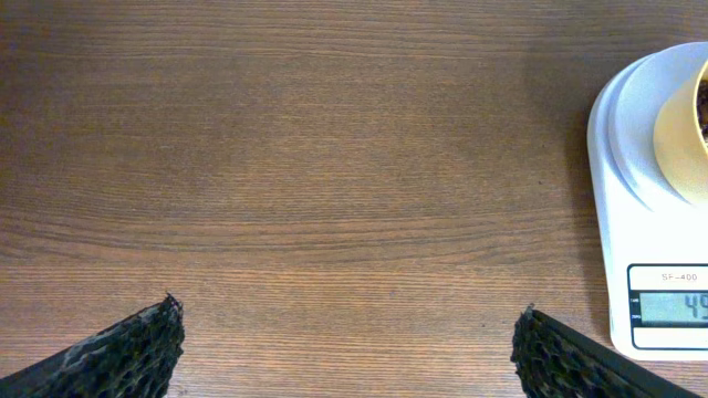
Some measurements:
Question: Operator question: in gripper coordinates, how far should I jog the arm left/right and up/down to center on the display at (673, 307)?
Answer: right: 8.3 inches / down: 3.8 inches

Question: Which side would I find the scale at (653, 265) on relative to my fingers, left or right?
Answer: right

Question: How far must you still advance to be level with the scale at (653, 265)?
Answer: 4.9 inches

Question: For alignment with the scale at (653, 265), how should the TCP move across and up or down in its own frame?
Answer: right: 7.9 inches / down: 2.8 inches

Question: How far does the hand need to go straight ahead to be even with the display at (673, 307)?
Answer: 4.3 inches

